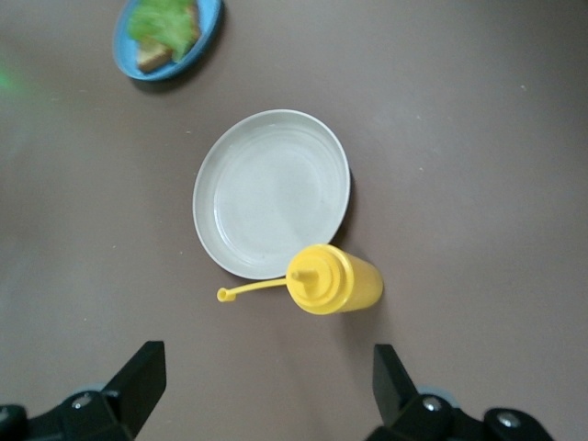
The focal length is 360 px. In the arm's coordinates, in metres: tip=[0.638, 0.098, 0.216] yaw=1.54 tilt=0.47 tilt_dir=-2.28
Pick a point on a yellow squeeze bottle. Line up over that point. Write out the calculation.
Yellow squeeze bottle: pixel (327, 280)
Spot straight below the gripper: (363, 314)
Offset right in the image: about 0.008 m, after correcting for the viewing angle (in raw pixels, the point is left of the landing spot)
Offset up in the image: about 0.032 m
Image right, in the arm's axes = (cos(yaw), sin(yaw)) = (cos(1.54), sin(1.54)) = (0.031, 1.000)
Image up, in the arm's axes = (-sin(yaw), cos(yaw)) = (-1.000, 0.031)
Move = offset right * image right + offset up * image up = 0.008 * (0.031, 1.000) + 0.032 * (-1.000, 0.031) = (-0.032, 0.009) m
New position = tip + move = (0.638, 0.098) + (-0.032, 0.009) = (0.606, 0.107) m
Length of the move = sqrt((-0.032)^2 + 0.009^2) = 0.033 m
Lined up already (within 0.02 m)? 0.033 >= 0.02, so no
